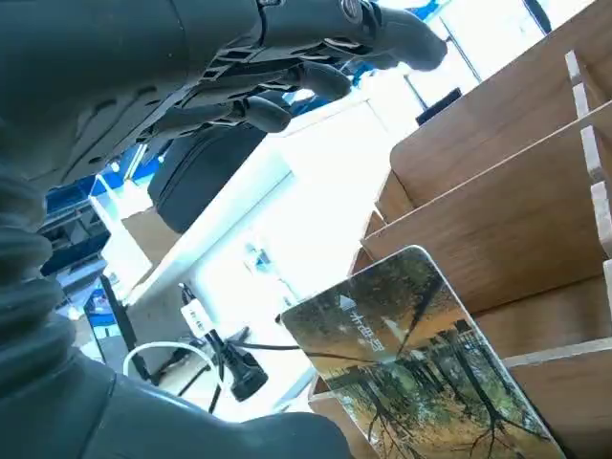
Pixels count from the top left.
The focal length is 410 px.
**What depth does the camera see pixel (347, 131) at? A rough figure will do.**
About 57 cm

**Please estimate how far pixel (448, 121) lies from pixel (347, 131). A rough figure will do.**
About 39 cm

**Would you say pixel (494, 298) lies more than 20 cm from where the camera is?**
No

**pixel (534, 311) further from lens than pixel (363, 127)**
No

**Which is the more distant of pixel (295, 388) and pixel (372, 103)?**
Pixel (372, 103)

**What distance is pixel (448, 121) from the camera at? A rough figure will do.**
About 19 cm

